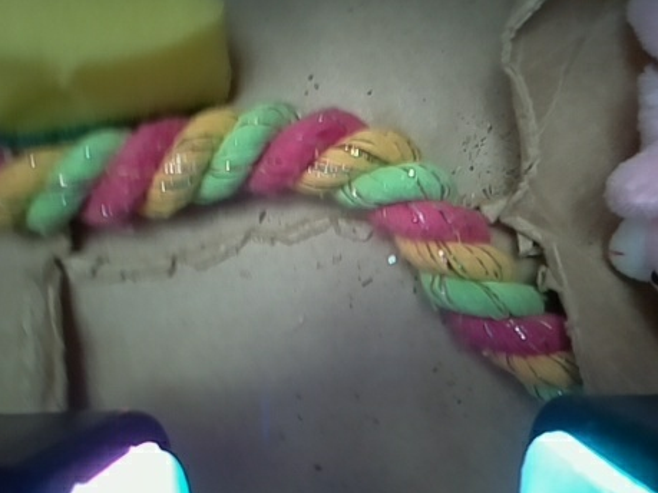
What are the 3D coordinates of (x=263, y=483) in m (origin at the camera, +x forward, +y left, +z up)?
(0.104, 0.015, -0.054)

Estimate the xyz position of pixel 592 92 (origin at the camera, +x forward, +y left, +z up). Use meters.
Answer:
(0.100, -0.057, 0.034)

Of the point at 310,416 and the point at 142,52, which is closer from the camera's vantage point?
the point at 142,52

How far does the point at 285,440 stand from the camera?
105 millimetres

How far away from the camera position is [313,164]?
0.306ft

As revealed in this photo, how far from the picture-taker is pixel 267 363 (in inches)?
4.20

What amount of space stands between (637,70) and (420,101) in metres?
0.047

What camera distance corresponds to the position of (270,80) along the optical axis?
10.8 centimetres

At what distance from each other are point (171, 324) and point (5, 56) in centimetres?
6.0

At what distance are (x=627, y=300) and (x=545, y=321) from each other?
26 millimetres

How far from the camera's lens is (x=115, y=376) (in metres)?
0.104

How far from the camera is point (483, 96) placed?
11.0 cm

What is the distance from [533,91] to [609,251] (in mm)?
41

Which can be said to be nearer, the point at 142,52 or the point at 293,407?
the point at 142,52

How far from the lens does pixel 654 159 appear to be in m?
0.083

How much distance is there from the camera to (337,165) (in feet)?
0.303

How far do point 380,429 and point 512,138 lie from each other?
2.92 inches

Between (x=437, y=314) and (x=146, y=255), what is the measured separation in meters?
0.068

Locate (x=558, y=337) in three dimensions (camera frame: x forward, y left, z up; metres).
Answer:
(0.094, -0.047, -0.018)

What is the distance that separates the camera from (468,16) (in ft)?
0.361
